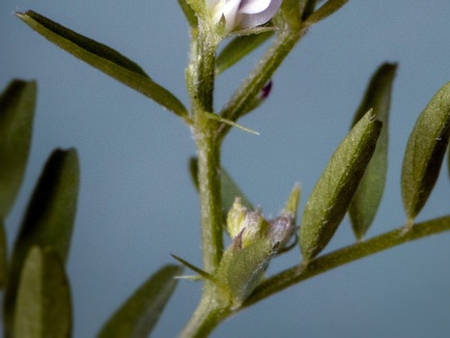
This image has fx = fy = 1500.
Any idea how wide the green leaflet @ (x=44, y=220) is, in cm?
0.3 cm
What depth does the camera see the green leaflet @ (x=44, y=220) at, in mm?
88 mm
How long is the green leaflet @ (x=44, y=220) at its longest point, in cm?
1.1 cm
